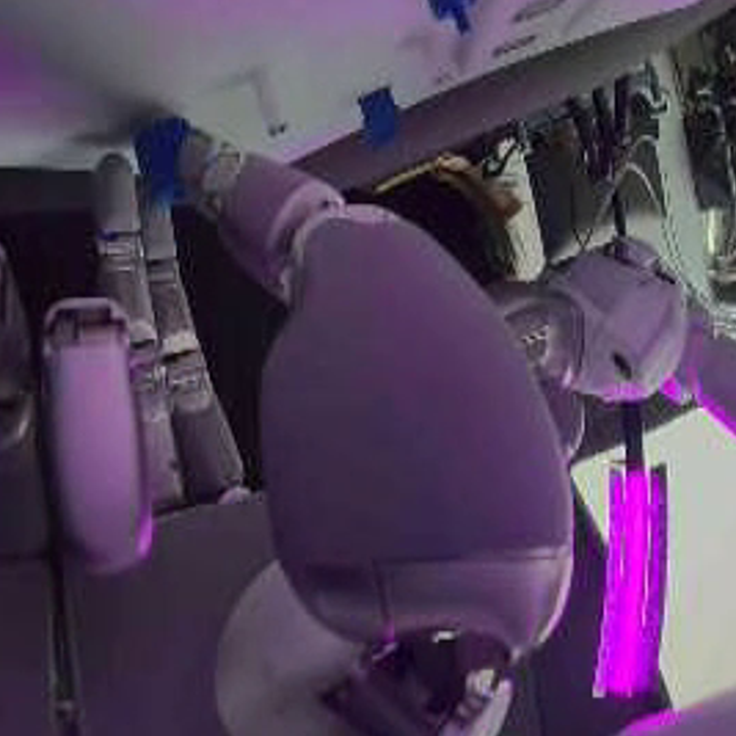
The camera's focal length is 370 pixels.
[request] Report the depth value at the spot at (x=516, y=20). A rough figure will do.
[reply] Along the camera's viewing axis, the spot at (x=516, y=20) is 13 centimetres out.
[request] Now determine: the spot at (x=177, y=95) or the spot at (x=497, y=164), which is farther from the camera?
[reply] Measured from the camera, the farther of the spot at (x=177, y=95) and the spot at (x=497, y=164) is the spot at (x=497, y=164).
[request] Find the distance between the spot at (x=263, y=4) and the spot at (x=301, y=97). A rough figure will do.
[reply] The spot at (x=263, y=4) and the spot at (x=301, y=97) are 8 centimetres apart.
[request] Is it the spot at (x=263, y=4) or the spot at (x=301, y=97) that's farther from the camera?
[reply] Between the spot at (x=301, y=97) and the spot at (x=263, y=4), the one that lies farther from the camera is the spot at (x=301, y=97).
[request] 20 centimetres: is the spot at (x=271, y=73) farther than that from the camera? (yes/no)
[reply] no
